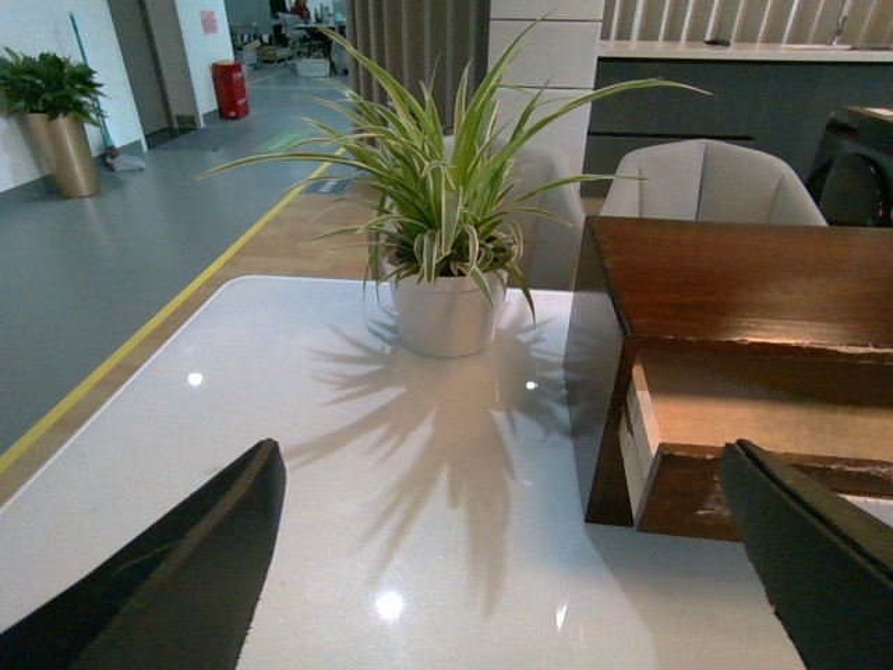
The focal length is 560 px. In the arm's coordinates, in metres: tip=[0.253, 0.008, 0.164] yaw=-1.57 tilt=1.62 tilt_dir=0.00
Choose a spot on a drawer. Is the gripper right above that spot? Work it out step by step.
Drawer: at (696, 487)
Spot straight below the gripper: below the picture
Offset right in the picture ≈ 0.147 m
Offset up in the picture ≈ 0.173 m
Picture right, in the arm's axes = (cos(yaw), sin(yaw)) = (cos(-1.57), sin(-1.57)) = (0.001, -1.000)
Picture up, in the arm's axes = (-sin(yaw), cos(yaw)) = (1.000, 0.001)
Move = offset right · picture right + offset up · picture up = 0.147 · (0.001, -1.000) + 0.173 · (1.000, 0.001) = (0.173, -0.147) m
Goal = tip + move = (0.253, 0.008) + (0.173, -0.147) = (0.426, -0.139) m
Length of the move = √(0.173² + (-0.147)²) = 0.227 m
Lined up (within 0.02 m)? 0.227 ≥ 0.02, so no
